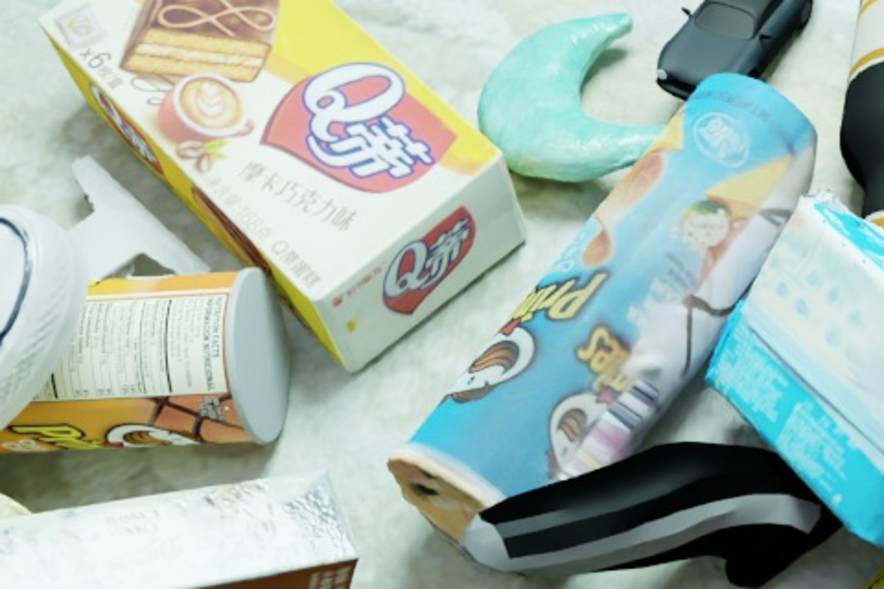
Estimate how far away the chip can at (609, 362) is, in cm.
71.3
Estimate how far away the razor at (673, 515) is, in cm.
65.3
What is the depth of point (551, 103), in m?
0.77
